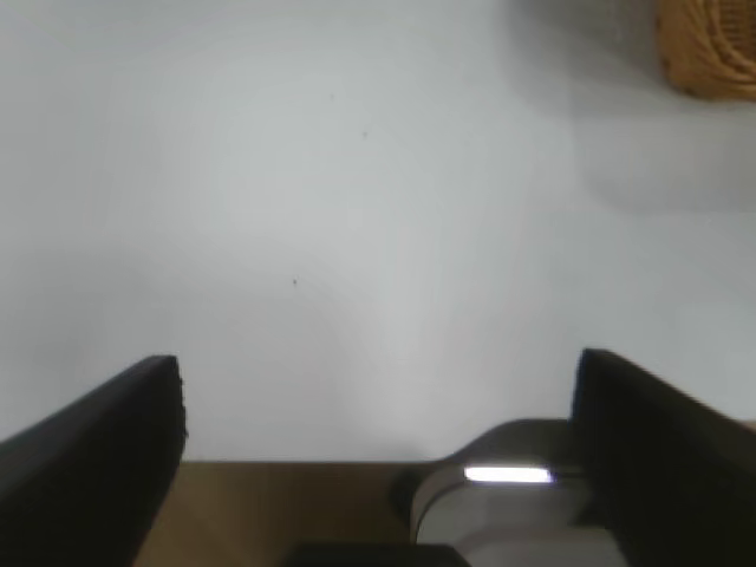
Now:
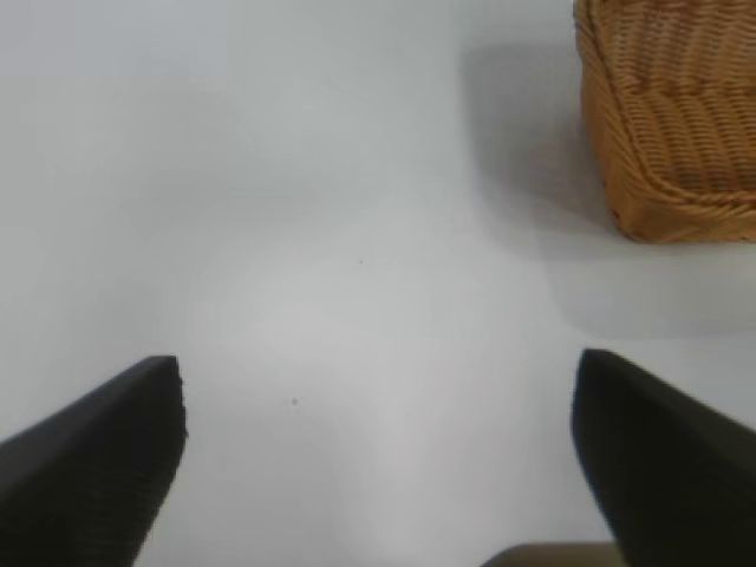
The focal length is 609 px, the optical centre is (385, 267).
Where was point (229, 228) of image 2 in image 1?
[208, 72]
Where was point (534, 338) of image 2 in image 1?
[549, 213]
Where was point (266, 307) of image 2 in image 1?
[256, 174]
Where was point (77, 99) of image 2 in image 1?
out of view
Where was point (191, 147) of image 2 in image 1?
out of view
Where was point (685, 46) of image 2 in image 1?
out of view
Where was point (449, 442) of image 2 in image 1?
[450, 324]
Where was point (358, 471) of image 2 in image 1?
[357, 352]
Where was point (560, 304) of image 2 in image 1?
[583, 173]
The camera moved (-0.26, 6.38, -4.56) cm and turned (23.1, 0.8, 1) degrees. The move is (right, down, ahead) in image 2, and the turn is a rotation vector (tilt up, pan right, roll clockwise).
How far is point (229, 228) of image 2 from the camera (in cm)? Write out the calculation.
Match in image 1: (208, 72)
Lens distortion: small
Without the rotation = (208, 72) rotated by (-23.1, -0.8, -1) degrees = (205, 327)
Shift in y = 327 - 228 = 99 px
Pixels from centre = 327 - 267 = 60 px
Depth = (focal length · move down - pixels from centre · move ahead) / shift = (609 · 6.38 - 60 · (-4.56)) / 99 = (3885.42 - (-273.6)) / 99 = 4159.02 / 99 = 42.0 cm
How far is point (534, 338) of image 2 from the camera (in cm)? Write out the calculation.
Match in image 1: (549, 213)
Lens distortion: small
Without the rotation = (549, 213) rotated by (-23.1, -0.8, -1) degrees = (548, 462)
Shift in y = 462 - 338 = 124 px
Pixels from centre = 462 - 267 = 195 px
Depth = (focal length · move down - pixels from centre · move ahead) / shift = (609 · 6.38 - 195 · (-4.56)) / 124 = (3885.42 - (-889.2)) / 124 = 4774.62 / 124 = 38.5 cm
